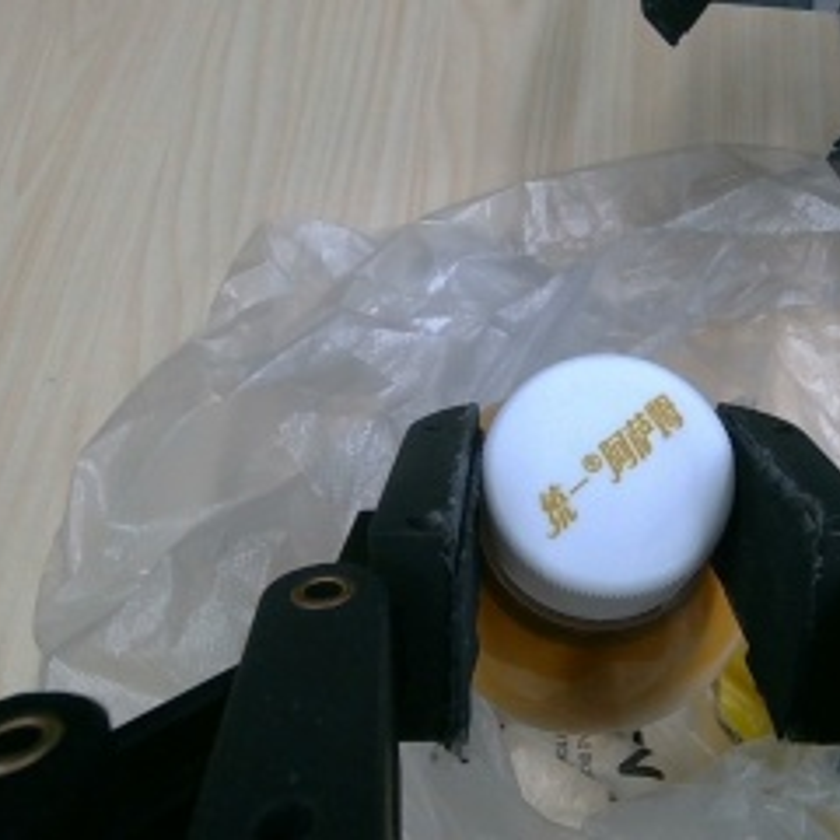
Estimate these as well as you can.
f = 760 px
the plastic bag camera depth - 259 millimeters
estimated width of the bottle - 27 millimeters
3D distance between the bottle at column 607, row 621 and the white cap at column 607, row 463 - 20 millimeters
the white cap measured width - 30 millimeters
